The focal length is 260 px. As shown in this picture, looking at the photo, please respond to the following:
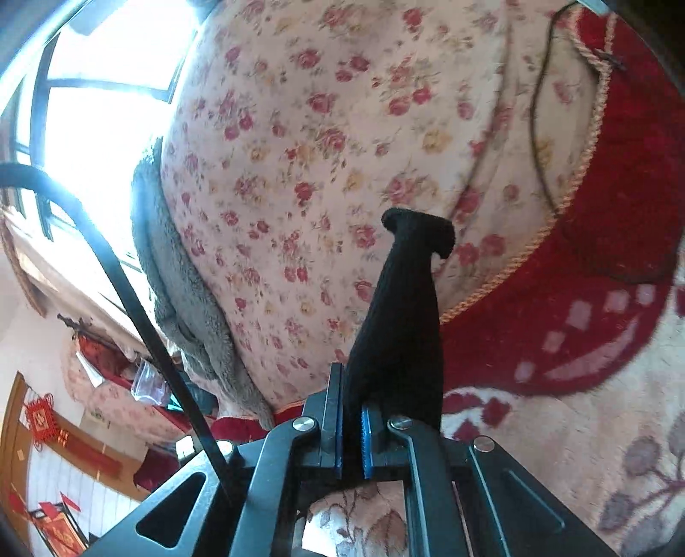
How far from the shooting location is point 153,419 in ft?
4.153

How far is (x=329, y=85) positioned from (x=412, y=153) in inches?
5.14

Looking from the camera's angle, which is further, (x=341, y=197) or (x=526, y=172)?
(x=341, y=197)

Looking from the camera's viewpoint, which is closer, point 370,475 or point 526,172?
point 370,475

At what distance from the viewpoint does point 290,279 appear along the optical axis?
1.189 feet

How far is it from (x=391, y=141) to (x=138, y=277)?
1.451 m

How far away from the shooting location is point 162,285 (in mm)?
522

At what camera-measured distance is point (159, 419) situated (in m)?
1.283

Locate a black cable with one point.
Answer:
(138, 310)

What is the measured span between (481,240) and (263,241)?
290 millimetres

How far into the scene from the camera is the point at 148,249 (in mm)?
460

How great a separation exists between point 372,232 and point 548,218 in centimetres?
17.0

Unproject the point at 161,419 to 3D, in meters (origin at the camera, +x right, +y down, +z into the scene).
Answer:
(-1.205, 0.758, 1.288)

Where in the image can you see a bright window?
(99, 94)

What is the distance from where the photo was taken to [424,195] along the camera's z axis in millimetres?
210

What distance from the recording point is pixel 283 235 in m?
0.343

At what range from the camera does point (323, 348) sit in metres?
0.373

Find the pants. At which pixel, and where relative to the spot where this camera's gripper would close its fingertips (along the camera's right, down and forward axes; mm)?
(403, 317), offset (21, -31, -29)

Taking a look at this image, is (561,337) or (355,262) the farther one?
(355,262)

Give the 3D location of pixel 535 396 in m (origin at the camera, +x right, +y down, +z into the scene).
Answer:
(0.127, 0.062, 0.135)
